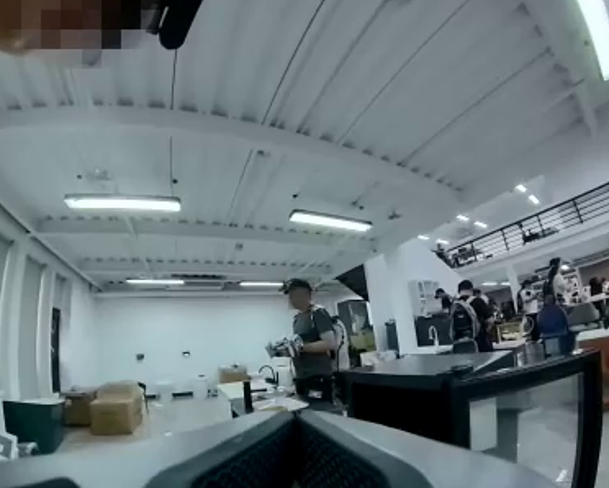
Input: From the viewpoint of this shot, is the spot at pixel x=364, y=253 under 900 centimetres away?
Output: yes
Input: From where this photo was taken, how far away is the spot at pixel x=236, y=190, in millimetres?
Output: 2944 millimetres
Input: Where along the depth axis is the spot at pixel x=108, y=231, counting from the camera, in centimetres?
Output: 295.5 centimetres
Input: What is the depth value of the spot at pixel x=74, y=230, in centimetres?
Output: 273.0 centimetres
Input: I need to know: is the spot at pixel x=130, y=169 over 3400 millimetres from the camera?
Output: no
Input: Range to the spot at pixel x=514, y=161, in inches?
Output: 104.1 inches
